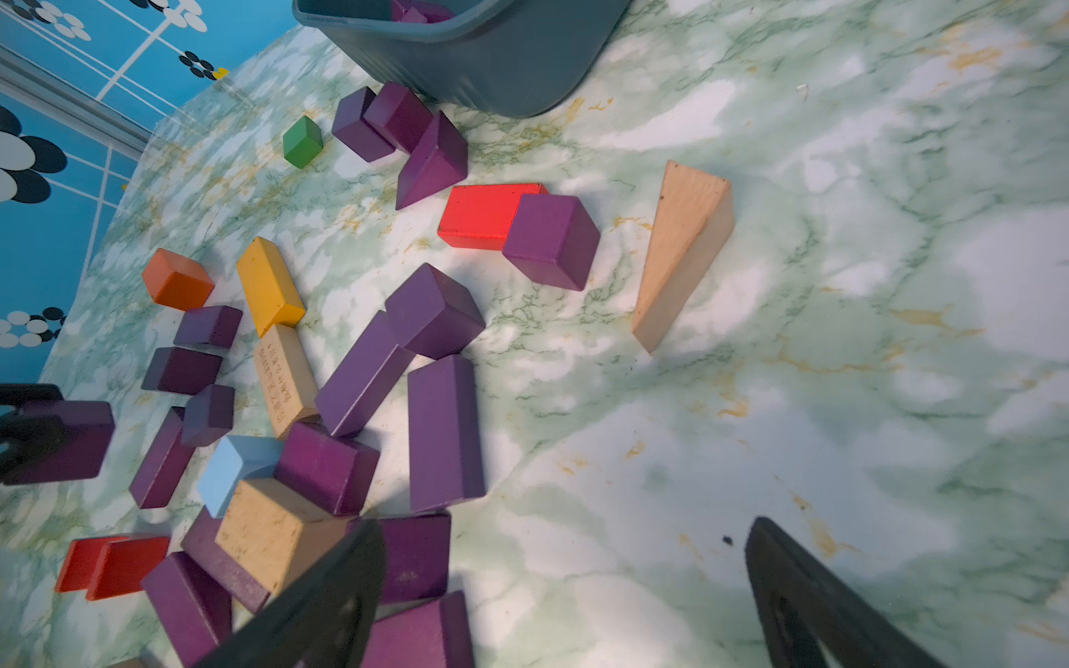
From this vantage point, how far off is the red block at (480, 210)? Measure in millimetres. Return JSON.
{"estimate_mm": 195}
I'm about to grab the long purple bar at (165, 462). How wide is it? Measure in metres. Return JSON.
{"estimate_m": 0.028}
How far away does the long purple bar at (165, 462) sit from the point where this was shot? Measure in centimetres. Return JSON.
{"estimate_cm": 24.9}
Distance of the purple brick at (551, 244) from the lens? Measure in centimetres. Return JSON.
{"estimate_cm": 15.1}
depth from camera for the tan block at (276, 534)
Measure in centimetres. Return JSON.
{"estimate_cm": 16.5}
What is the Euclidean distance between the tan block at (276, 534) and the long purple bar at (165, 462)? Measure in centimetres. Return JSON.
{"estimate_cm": 16.1}
